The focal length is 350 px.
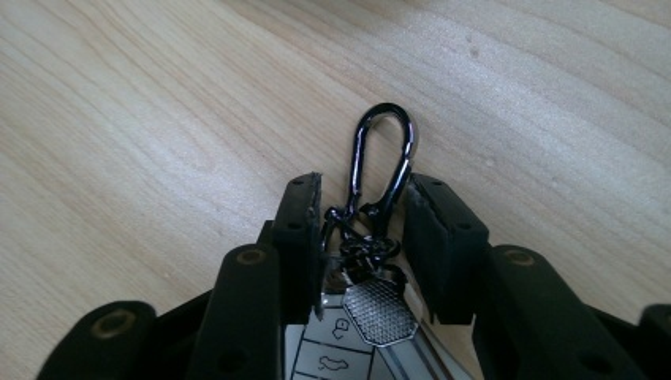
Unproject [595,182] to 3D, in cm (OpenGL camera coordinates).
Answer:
(7.9, 0.2, -10.4)

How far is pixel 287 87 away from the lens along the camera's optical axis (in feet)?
0.367

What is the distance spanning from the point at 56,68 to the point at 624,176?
0.190 meters

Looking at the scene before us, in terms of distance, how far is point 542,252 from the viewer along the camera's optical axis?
106 millimetres

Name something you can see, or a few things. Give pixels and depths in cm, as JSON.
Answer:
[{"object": "black carabiner", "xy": [383, 155], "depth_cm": 11.0}, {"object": "metal tag", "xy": [380, 311], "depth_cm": 8.5}]

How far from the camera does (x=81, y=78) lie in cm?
11.9

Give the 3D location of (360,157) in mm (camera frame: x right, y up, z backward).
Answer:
(8, 10, -109)

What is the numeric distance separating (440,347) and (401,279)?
0.027 m

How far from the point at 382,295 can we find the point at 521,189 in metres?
0.057

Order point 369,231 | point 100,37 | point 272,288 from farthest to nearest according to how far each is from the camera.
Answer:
point 100,37
point 369,231
point 272,288

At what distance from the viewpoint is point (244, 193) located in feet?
0.378

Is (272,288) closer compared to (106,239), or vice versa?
(272,288)

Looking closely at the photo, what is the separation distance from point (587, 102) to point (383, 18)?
6.7cm

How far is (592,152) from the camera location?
0.103 metres

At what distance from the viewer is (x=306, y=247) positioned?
7.2cm

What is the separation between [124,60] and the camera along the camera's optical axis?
0.384 ft

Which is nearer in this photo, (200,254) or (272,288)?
(272,288)

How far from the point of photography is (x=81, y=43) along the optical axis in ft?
0.388
